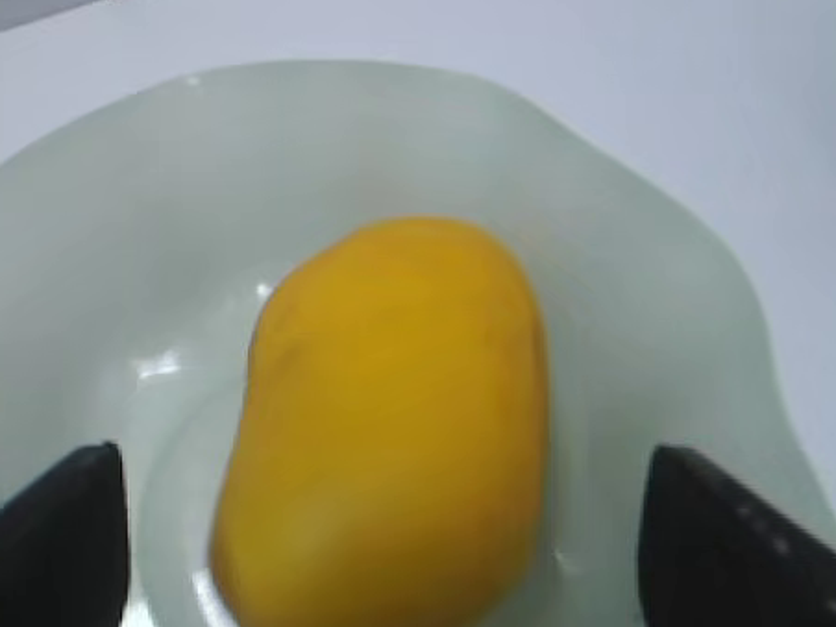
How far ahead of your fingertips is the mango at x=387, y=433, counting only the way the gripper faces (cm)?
6 cm
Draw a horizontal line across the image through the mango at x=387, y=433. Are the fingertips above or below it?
below
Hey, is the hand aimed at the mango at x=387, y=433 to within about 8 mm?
no
